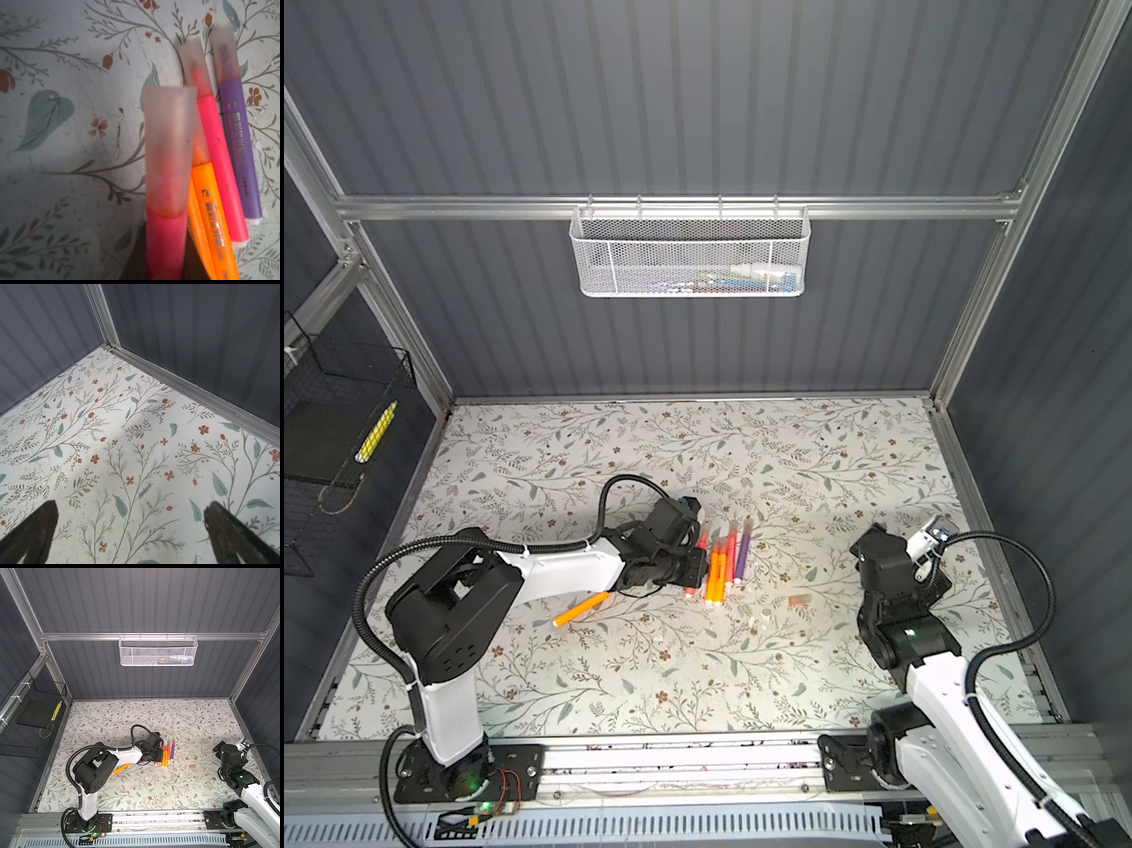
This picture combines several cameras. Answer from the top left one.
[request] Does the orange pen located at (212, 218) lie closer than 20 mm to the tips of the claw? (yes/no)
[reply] No
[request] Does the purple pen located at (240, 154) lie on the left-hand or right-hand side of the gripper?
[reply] right
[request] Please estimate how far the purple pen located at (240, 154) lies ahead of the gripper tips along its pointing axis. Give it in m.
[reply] 0.030
